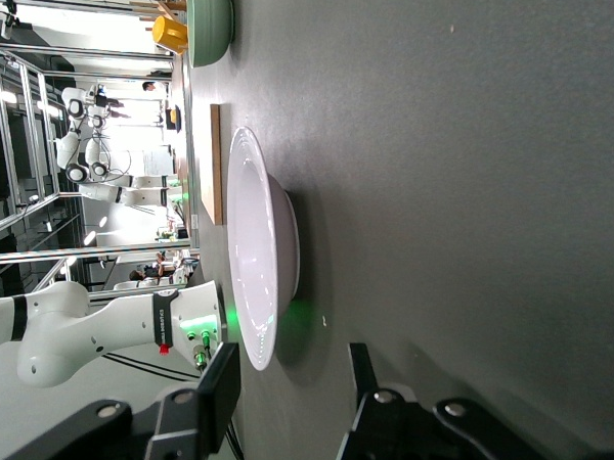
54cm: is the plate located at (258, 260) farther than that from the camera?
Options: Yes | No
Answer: No
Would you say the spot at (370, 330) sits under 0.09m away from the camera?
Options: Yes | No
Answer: No
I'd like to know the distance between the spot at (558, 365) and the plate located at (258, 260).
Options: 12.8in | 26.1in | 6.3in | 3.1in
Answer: 12.8in
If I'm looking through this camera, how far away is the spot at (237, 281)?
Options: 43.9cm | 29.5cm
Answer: 43.9cm
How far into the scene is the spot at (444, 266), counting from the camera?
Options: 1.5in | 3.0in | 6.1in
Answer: 6.1in
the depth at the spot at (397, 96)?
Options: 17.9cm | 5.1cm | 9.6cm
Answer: 17.9cm
